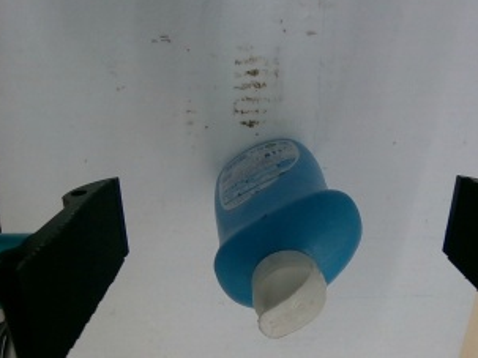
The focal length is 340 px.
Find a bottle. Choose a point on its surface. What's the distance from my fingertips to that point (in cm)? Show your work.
Where the fingertips would meet: at (274, 188), depth ≈ 11.2 cm
Bottle: at (287, 220), depth ≈ 16.9 cm
Forward = object depth - fingertip depth = 16.9 - 11.2 = 5.7 cm
Right of the fingertips ≈ 1.1 cm
Down from the fingertips ≈ 1.9 cm
Distance = sqrt(forward^2 + right^2 + down^2) = sqrt(5.7^2 + 1.1^2 + 1.9^2) = 6.1 cm
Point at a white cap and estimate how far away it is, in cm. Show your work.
Position in the image: (287, 278)
Opposite edges: (289, 251), (289, 333)
Apparent size = 333 - 251 = 82 px
Physical size ≈ 3.4 cm
Depth = focal length * physical size / apparent size = 340 * 3.4 / 82 = 14.1 cm
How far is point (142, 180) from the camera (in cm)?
32.7
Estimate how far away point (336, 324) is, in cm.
38.3
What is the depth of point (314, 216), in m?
0.17
